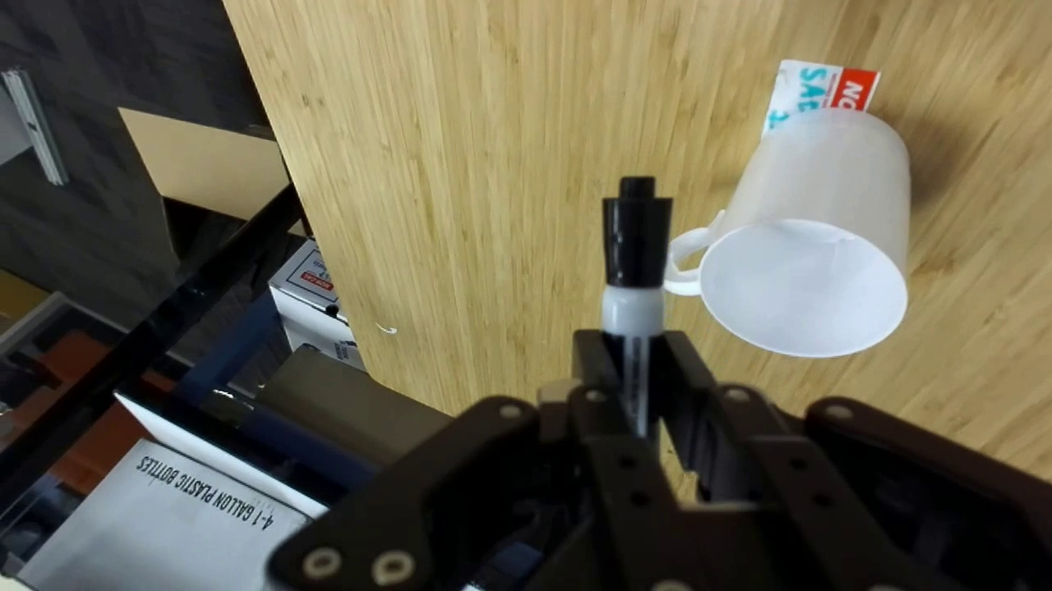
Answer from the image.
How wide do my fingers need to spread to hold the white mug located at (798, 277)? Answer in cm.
10.1cm

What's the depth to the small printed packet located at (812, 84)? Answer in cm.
24.9cm

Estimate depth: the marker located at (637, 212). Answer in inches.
5.9in

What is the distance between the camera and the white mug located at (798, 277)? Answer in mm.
254mm

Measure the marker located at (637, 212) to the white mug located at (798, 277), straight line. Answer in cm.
13.7cm

